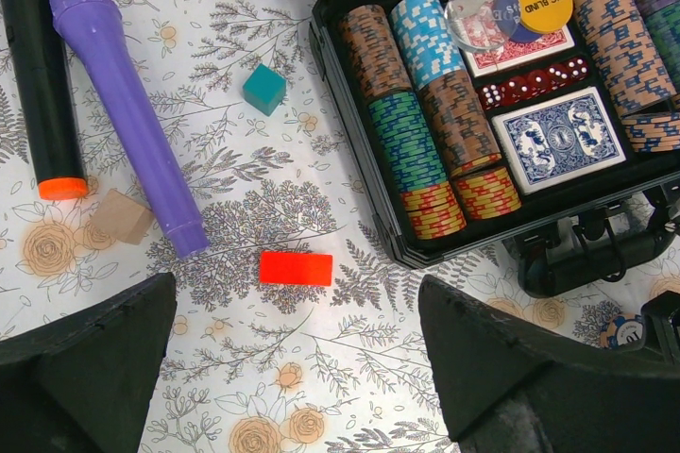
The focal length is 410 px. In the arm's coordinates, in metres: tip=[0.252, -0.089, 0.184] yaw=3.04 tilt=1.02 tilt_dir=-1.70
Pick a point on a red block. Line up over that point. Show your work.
Red block: at (287, 268)
Where the gripper would land: (286, 286)
Error right in the image ≈ 0.001 m
Error up in the image ≈ 0.014 m
Image right, in the arm's axes = (cos(yaw), sin(yaw)) = (cos(3.04), sin(3.04)) = (-0.995, 0.101)
Image up, in the arm's axes = (-sin(yaw), cos(yaw)) = (-0.101, -0.995)
Move = error right * image right + error up * image up = 0.001 * (-0.995, 0.101) + 0.014 * (-0.101, -0.995) = (-0.002, -0.014) m
New position = tip + move = (0.252, -0.089) + (-0.002, -0.014) = (0.250, -0.103) m
Length of the move = sqrt((-0.002)^2 + (-0.014)^2) = 0.014 m
Lined up before moving (within 0.02 m)? 0.014 < 0.02, so yes
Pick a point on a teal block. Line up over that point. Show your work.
Teal block: at (265, 85)
Where the gripper would land: (286, 286)
Error right in the image ≈ -0.018 m
Error up in the image ≈ 0.154 m
Image right, in the arm's axes = (cos(yaw), sin(yaw)) = (cos(3.04), sin(3.04)) = (-0.995, 0.101)
Image up, in the arm's axes = (-sin(yaw), cos(yaw)) = (-0.101, -0.995)
Move = error right * image right + error up * image up = -0.018 * (-0.995, 0.101) + 0.154 * (-0.101, -0.995) = (0.002, -0.155) m
New position = tip + move = (0.252, -0.089) + (0.002, -0.155) = (0.254, -0.244) m
Length of the move = sqrt(0.002^2 + (-0.155)^2) = 0.155 m
Lined up before moving (within 0.02 m)? 0.155 >= 0.02, so no
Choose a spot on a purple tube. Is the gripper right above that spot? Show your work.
Purple tube: at (87, 19)
Where the gripper would land: (286, 286)
Error right in the image ≈ -0.148 m
Error up in the image ≈ 0.193 m
Image right, in the arm's axes = (cos(yaw), sin(yaw)) = (cos(3.04), sin(3.04)) = (-0.995, 0.101)
Image up, in the arm's axes = (-sin(yaw), cos(yaw)) = (-0.101, -0.995)
Move = error right * image right + error up * image up = -0.148 * (-0.995, 0.101) + 0.193 * (-0.101, -0.995) = (0.128, -0.207) m
New position = tip + move = (0.252, -0.089) + (0.128, -0.207) = (0.380, -0.296) m
Length of the move = sqrt(0.128^2 + (-0.207)^2) = 0.243 m
Lined up (within 0.02 m)? 0.243 >= 0.02, so no
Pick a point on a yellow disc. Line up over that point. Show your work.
Yellow disc: at (543, 25)
Where the gripper would land: (286, 286)
Error right in the image ≈ 0.202 m
Error up in the image ≈ 0.207 m
Image right, in the arm's axes = (cos(yaw), sin(yaw)) = (cos(3.04), sin(3.04)) = (-0.995, 0.101)
Image up, in the arm's axes = (-sin(yaw), cos(yaw)) = (-0.101, -0.995)
Move = error right * image right + error up * image up = 0.202 * (-0.995, 0.101) + 0.207 * (-0.101, -0.995) = (-0.222, -0.186) m
New position = tip + move = (0.252, -0.089) + (-0.222, -0.186) = (0.030, -0.275) m
Length of the move = sqrt((-0.222)^2 + (-0.186)^2) = 0.290 m
Lined up before moving (within 0.02 m)? 0.290 >= 0.02, so no
